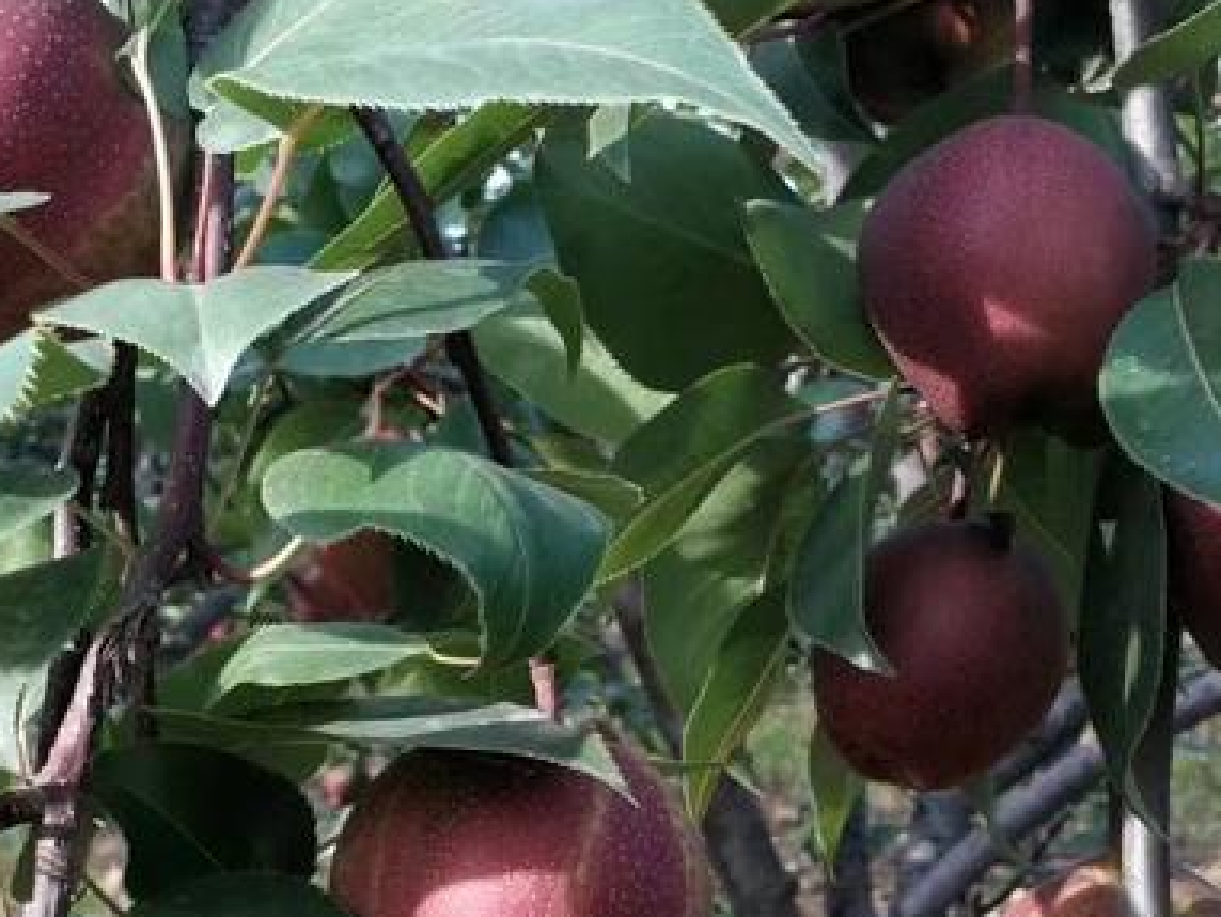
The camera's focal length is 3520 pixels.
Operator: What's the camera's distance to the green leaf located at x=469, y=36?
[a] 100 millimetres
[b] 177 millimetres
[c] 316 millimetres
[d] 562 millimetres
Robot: [d] 562 millimetres
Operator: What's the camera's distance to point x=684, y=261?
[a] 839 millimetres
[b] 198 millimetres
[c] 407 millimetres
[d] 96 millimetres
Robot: [a] 839 millimetres
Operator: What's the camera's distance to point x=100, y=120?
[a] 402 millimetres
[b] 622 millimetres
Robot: [b] 622 millimetres
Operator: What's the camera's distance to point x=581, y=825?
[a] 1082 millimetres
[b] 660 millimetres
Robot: [b] 660 millimetres
